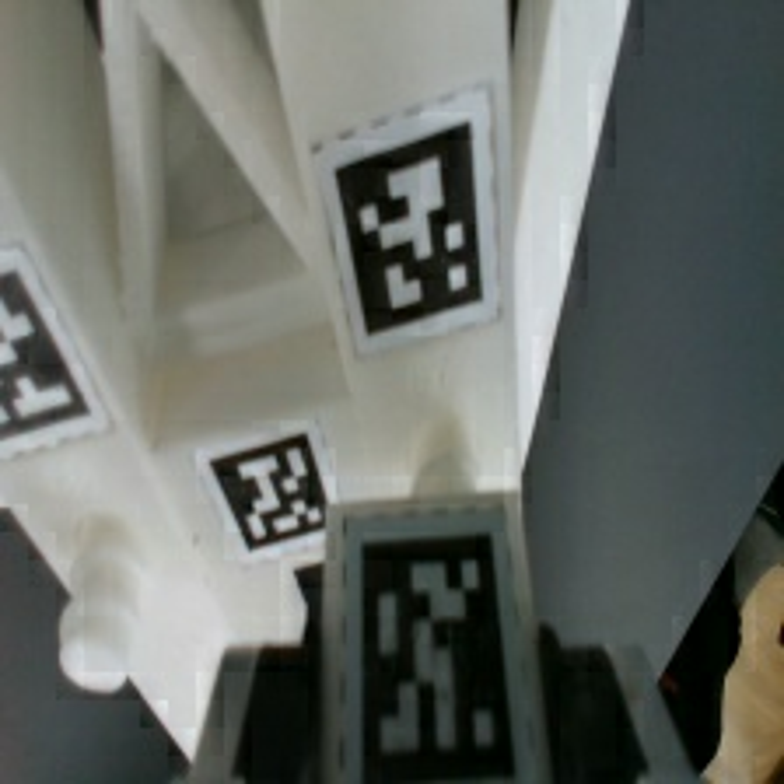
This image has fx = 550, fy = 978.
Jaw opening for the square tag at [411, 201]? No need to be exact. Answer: 3 cm
